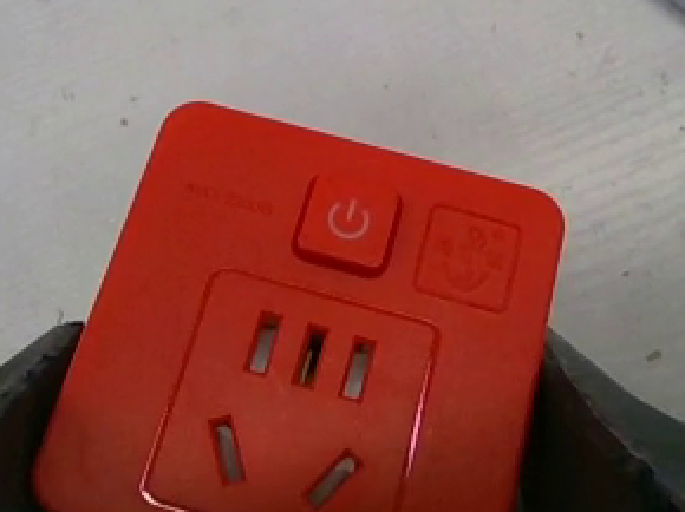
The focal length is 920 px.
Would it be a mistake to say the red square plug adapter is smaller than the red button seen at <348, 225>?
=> yes
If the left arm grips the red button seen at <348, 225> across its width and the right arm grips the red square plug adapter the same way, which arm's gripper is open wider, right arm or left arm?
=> right arm
